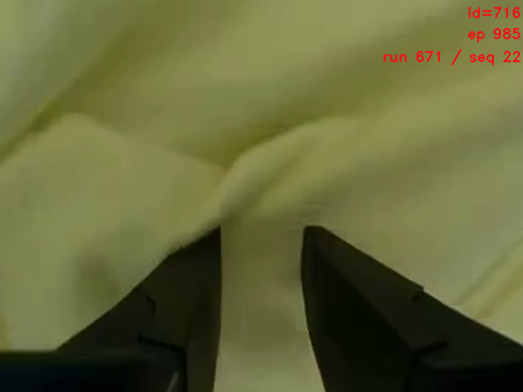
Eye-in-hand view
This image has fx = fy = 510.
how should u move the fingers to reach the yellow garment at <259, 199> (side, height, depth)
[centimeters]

left 0, then up 0, then forward 2

